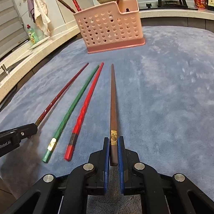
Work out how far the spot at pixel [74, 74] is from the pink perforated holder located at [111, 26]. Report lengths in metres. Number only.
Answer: 0.168
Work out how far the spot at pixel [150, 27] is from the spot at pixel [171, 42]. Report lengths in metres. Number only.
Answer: 0.223
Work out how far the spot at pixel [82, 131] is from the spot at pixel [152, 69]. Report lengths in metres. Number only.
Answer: 0.172
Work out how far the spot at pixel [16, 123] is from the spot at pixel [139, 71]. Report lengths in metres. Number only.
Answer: 0.297
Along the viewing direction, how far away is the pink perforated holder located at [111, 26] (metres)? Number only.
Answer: 0.306
